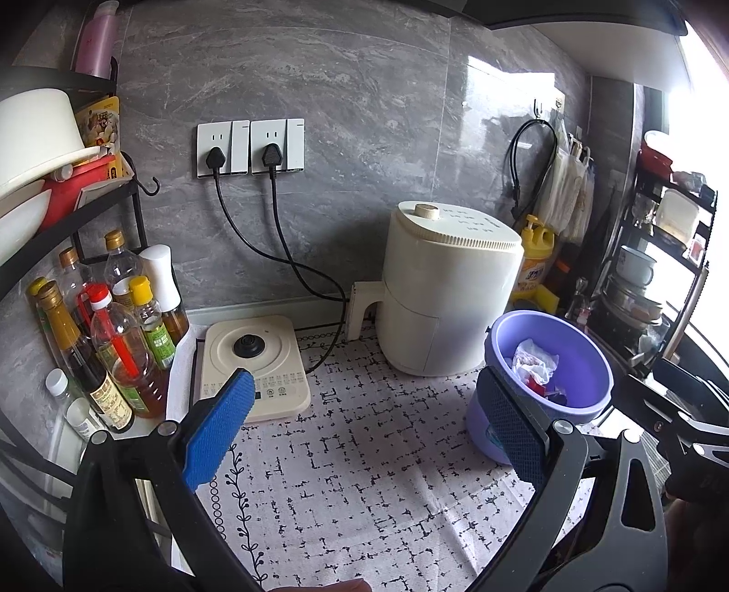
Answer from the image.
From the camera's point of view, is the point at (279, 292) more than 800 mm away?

No

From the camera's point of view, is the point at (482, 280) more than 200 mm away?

Yes

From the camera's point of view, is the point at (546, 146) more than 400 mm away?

Yes

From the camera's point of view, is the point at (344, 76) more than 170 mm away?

Yes

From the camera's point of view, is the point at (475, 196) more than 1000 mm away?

No

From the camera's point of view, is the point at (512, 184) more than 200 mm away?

Yes

